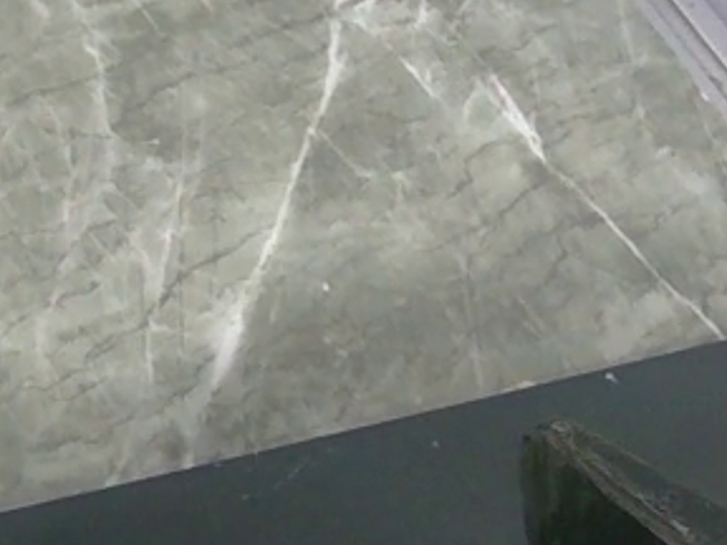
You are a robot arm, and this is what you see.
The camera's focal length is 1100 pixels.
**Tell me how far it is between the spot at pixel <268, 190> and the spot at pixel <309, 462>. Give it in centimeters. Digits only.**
10.7

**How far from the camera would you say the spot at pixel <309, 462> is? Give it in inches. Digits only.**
7.3

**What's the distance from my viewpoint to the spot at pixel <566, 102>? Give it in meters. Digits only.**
0.313

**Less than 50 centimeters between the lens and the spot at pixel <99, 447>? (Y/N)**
Y

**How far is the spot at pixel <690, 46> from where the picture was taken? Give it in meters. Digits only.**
0.339

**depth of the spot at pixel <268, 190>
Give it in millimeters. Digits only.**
277

